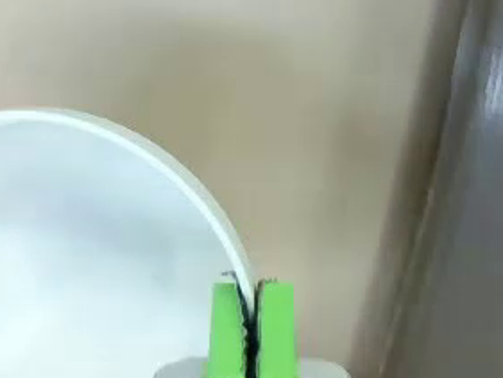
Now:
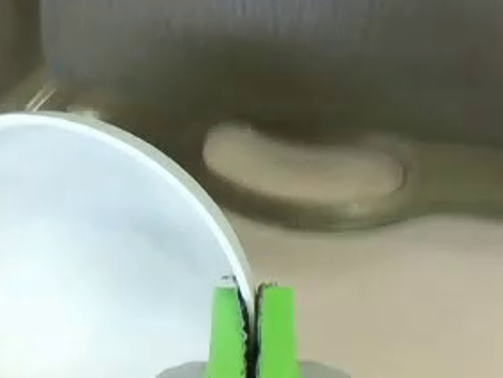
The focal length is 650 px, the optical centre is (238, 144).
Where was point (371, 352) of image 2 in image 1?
out of view
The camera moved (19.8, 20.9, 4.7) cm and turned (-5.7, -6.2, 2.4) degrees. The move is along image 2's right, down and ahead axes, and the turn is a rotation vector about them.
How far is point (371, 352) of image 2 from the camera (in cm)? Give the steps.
Match in image 1: out of view, so can't triangulate
Depth ~ 31.7 cm
